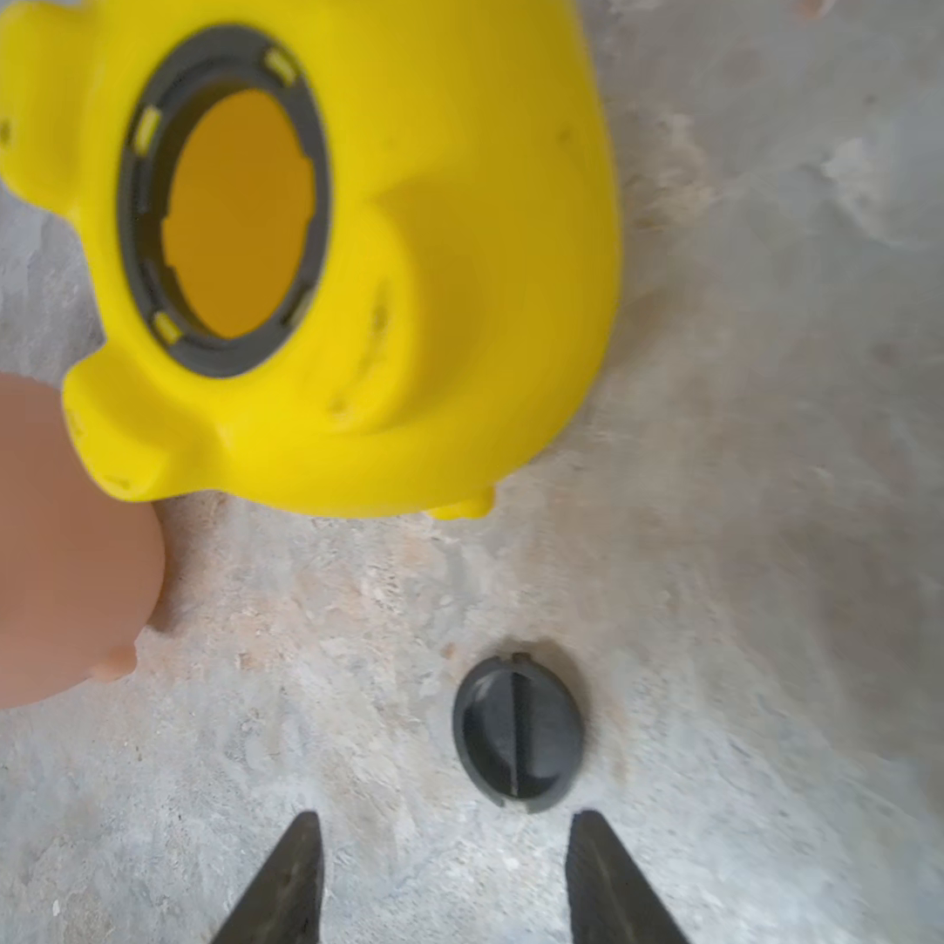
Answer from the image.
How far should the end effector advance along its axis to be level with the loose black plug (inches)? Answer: Approximately 2.0 inches
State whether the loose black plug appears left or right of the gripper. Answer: Right
